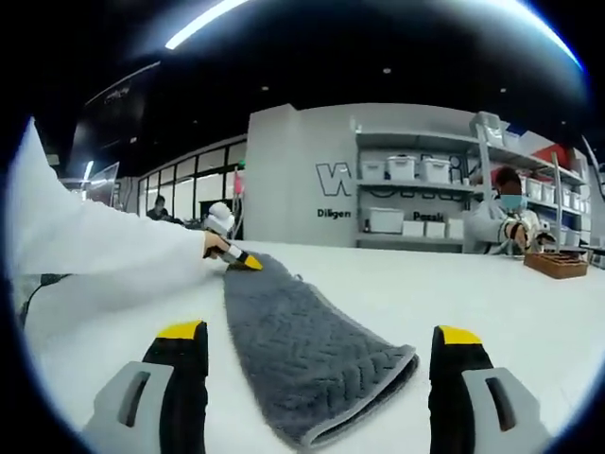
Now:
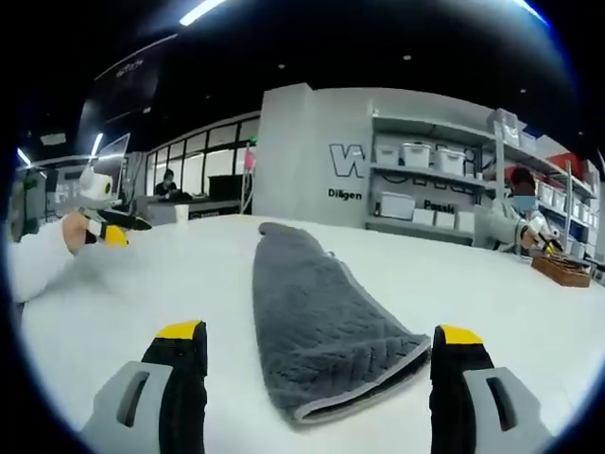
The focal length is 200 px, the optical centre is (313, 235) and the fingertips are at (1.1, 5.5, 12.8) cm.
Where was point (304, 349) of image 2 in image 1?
[295, 377]
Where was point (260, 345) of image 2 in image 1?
[250, 374]
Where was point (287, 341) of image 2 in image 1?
[276, 372]
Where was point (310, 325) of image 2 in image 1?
[294, 353]
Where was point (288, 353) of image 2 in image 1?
[280, 384]
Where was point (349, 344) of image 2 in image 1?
[336, 366]
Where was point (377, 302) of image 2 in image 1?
[354, 320]
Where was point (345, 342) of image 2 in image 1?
[332, 364]
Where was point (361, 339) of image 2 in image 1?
[346, 359]
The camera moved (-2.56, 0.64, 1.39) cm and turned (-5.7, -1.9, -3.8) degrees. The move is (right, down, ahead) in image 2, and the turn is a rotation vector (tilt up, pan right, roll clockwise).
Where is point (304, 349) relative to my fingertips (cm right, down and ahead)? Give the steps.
In image 1: (295, 377)
Lens distortion: too large to triangulate
Depth ≈ 16.6 cm
Right of the camera ≈ -0.8 cm
Down from the camera ≈ 10.6 cm
From the fingertips = (right, down, depth) − fingertips = (-0.8, 10.6, 16.6) − (1.1, 5.5, 12.8) = (-1.9, 5.1, 3.8) cm
Would closing now pinch that exact spot? no
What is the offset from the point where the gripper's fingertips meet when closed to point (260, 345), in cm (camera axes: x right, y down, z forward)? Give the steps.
In image 1: (250, 374)
Lens distortion: too large to triangulate
Depth ≈ 17.0 cm
Right of the camera ≈ -5.2 cm
Down from the camera ≈ 10.8 cm
From the fingertips = (right, down, depth) − fingertips = (-5.2, 10.8, 17.0) − (1.1, 5.5, 12.8) = (-6.3, 5.3, 4.2) cm
Would closing now pinch that exact spot? no
